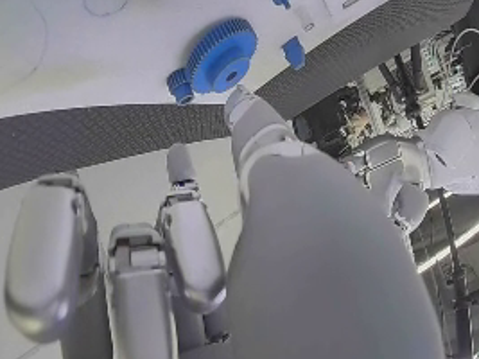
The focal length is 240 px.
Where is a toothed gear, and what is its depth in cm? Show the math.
Pixel: (219, 58)
Edge pixels: (192, 86), (251, 27)
Size in the image = √((251 − 192)² + (86 − 27)²) = 83 px
Physical size ≈ 6.0 cm
Distance = focal length × physical size / size in the image = 240 × 6.0 / 83 = 17.3 cm
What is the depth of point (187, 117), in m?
0.327
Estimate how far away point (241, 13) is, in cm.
16.1
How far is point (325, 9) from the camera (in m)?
0.201
